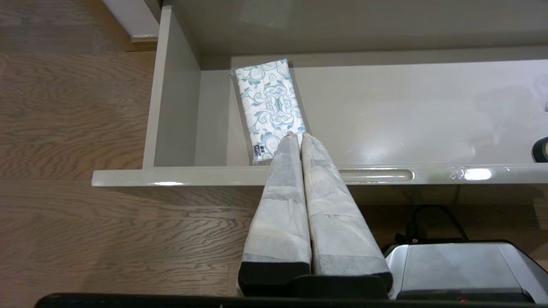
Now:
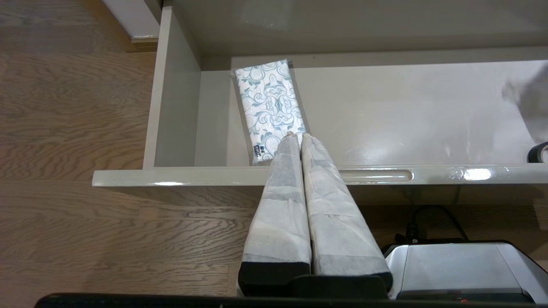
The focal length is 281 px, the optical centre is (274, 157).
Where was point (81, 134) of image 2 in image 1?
[80, 134]
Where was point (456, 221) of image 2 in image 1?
[456, 221]
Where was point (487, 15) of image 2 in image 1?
[488, 14]
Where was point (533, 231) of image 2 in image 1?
[533, 231]
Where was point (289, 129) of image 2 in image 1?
[289, 129]
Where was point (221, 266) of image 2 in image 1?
[221, 266]
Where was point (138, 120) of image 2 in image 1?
[138, 120]
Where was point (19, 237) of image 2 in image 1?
[19, 237]
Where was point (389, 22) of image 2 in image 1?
[390, 21]
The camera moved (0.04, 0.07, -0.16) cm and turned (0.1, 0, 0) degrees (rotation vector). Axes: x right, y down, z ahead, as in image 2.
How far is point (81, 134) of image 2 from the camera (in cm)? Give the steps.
In image 1: (80, 134)
Lens distortion: small
Without the rotation = (80, 134) rotated by (-0.1, 0, 0) degrees = (80, 134)
Parallax in x = 80 - 81 = -1 px, too small to triangulate
Estimated depth ~ 99.7 cm
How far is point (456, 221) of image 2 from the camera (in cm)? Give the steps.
In image 1: (456, 221)
Lens distortion: small
Without the rotation = (456, 221) rotated by (-0.1, 0, 0) degrees = (456, 222)
Parallax in y = 222 - 221 = 1 px, too small to triangulate
Estimated depth ~ 81.8 cm
